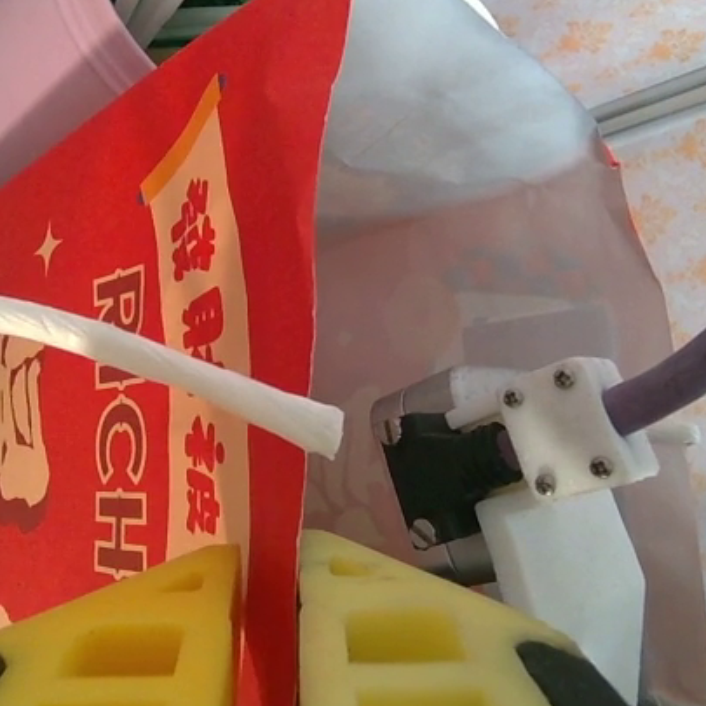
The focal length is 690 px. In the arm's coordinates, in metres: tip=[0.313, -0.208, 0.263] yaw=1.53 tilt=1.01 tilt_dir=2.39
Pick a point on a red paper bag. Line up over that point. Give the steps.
Red paper bag: pixel (51, 420)
Spot straight below the gripper: (83, 548)
Offset right in the picture ≈ 0.004 m
Offset up in the picture ≈ 0.026 m
Picture right, in the arm's axes = (cos(yaw), sin(yaw)) = (cos(1.53), sin(1.53)) = (0.041, 0.999)
Picture up, in the arm's axes = (-sin(yaw), cos(yaw)) = (-0.999, 0.041)
Move = offset right · picture right + offset up · picture up = 0.004 · (0.041, 0.999) + 0.026 · (-0.999, 0.041) = (-0.026, 0.005) m
Goal = tip + move = (0.313, -0.208) + (-0.026, 0.005) = (0.287, -0.203) m
Length of the move = √((-0.026)² + 0.005²) = 0.026 m
Lined up before moving (within 0.02 m)? 0.026 ≥ 0.02, so no
